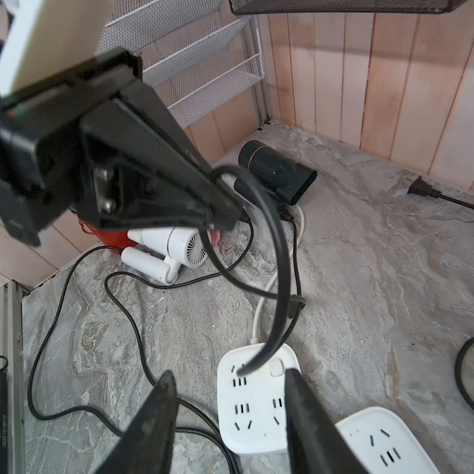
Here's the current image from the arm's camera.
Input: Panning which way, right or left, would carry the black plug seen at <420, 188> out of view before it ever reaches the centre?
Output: left
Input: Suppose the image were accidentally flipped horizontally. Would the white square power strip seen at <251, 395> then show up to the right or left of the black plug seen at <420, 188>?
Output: right
